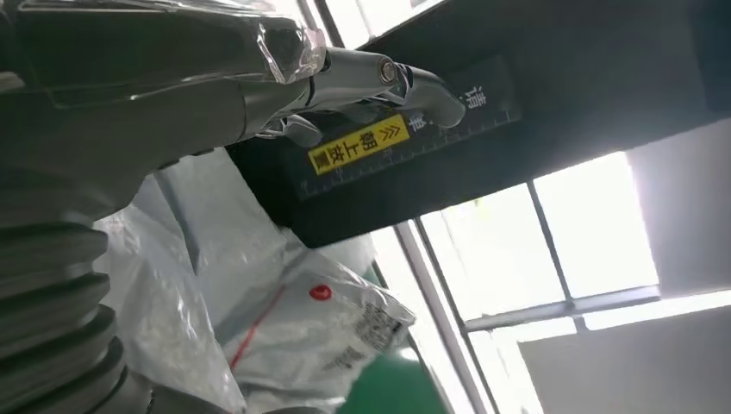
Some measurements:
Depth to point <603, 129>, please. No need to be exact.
0.26 metres

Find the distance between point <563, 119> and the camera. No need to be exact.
0.27 metres

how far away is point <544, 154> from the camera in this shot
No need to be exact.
0.28 metres

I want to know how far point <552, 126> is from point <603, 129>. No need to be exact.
0.03 metres

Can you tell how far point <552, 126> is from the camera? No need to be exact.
0.27 metres

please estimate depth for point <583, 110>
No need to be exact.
0.26 metres

